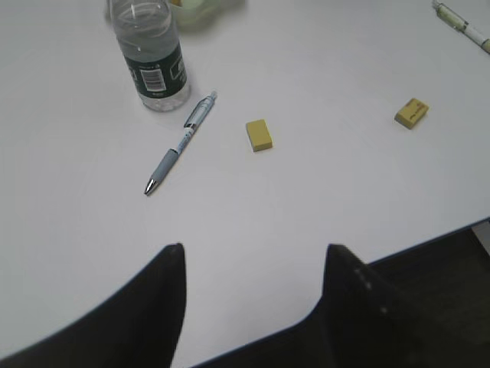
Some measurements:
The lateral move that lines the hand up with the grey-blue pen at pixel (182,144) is 7 centimetres to the left.
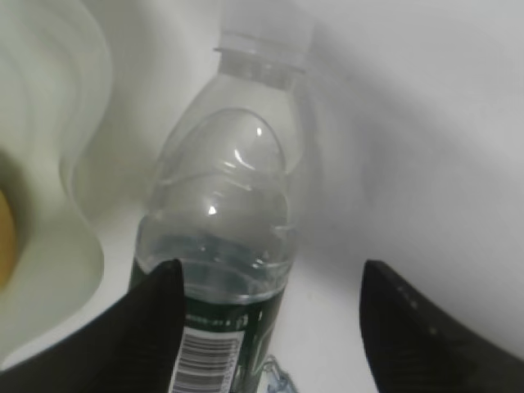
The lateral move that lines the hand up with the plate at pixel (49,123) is 9 centimetres to the left.
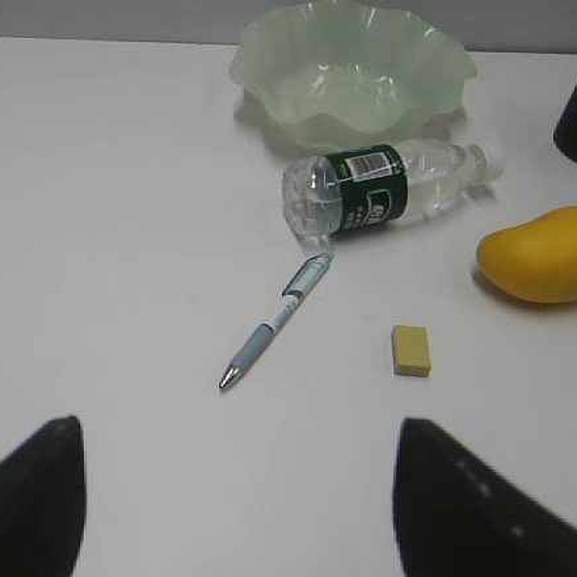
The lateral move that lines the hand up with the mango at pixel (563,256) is 22 centimetres to the right.
